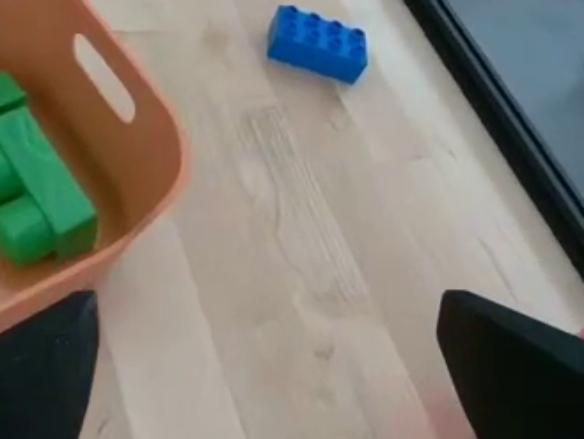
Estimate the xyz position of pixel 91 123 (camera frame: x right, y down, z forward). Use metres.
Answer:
(-0.090, -0.043, 0.245)

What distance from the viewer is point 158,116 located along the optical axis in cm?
21.4

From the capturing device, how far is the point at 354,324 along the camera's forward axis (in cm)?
29.5

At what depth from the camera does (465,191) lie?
0.383 m

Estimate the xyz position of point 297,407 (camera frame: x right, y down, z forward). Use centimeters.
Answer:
(0.1, 8.4, 25.9)

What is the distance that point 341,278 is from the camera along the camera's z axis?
0.306 m

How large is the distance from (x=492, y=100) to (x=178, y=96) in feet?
0.748

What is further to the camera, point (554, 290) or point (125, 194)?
point (554, 290)

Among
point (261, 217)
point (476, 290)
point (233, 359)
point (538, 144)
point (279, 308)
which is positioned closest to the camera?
point (233, 359)

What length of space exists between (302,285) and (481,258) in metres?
0.124

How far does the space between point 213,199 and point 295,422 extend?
4.57 inches

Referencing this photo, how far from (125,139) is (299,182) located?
4.77 inches

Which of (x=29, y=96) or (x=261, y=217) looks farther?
(x=261, y=217)

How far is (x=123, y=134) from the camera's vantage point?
23.3 cm

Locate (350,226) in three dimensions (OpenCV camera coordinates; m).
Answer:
(0.031, 0.004, 0.327)

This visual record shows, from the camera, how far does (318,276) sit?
301 millimetres

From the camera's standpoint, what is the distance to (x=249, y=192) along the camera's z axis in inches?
12.20

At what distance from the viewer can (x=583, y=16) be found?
2.637m

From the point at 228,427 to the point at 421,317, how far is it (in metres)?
0.126

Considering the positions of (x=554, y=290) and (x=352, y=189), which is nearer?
(x=352, y=189)

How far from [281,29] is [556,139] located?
1909mm

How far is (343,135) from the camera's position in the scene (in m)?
0.363

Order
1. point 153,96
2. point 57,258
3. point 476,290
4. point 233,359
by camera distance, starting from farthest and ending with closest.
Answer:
point 476,290, point 233,359, point 57,258, point 153,96
